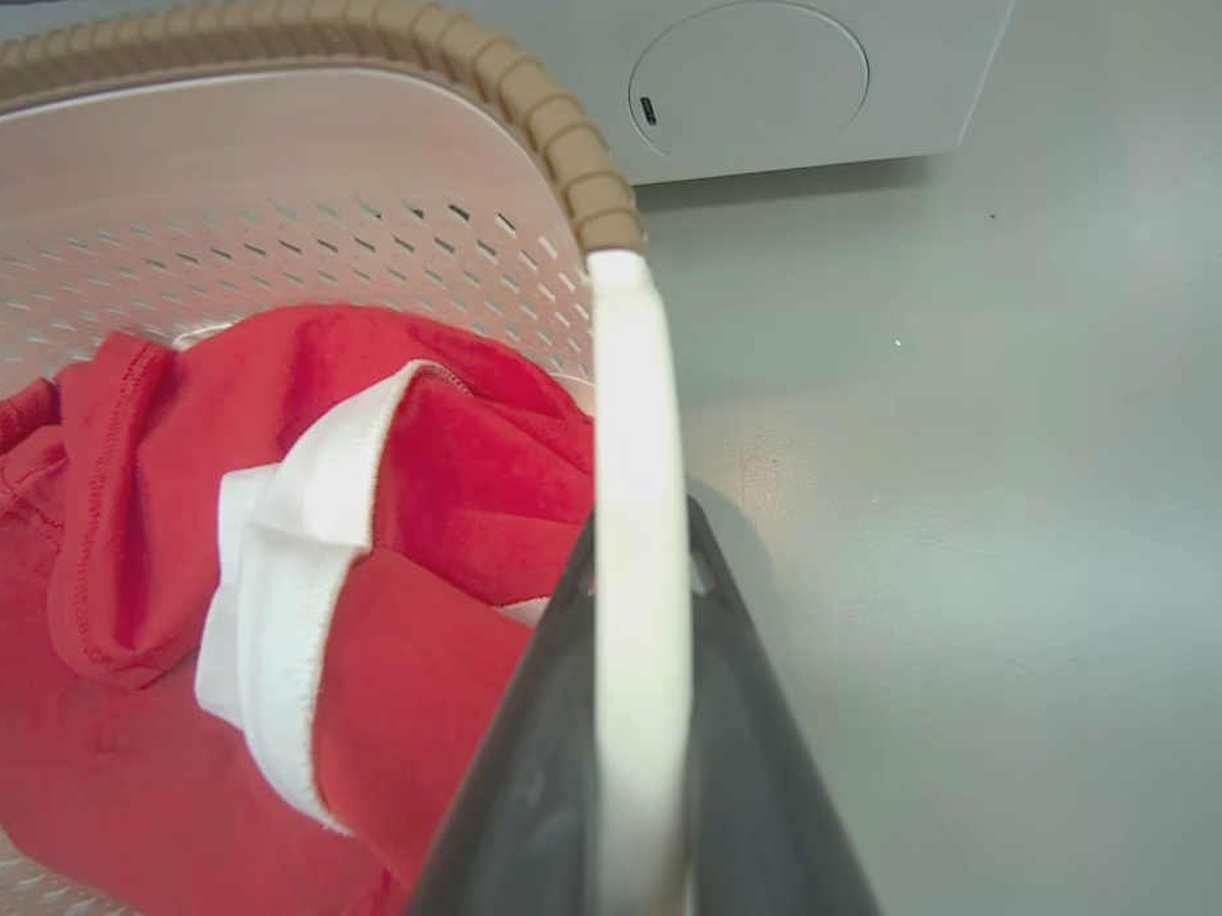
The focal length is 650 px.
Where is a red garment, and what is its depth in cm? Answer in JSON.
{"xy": [43, 521], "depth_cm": 19.5}
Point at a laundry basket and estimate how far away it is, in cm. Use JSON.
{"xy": [194, 165], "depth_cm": 15.1}
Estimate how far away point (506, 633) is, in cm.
15.4
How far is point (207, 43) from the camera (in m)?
0.12
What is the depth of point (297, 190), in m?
0.16
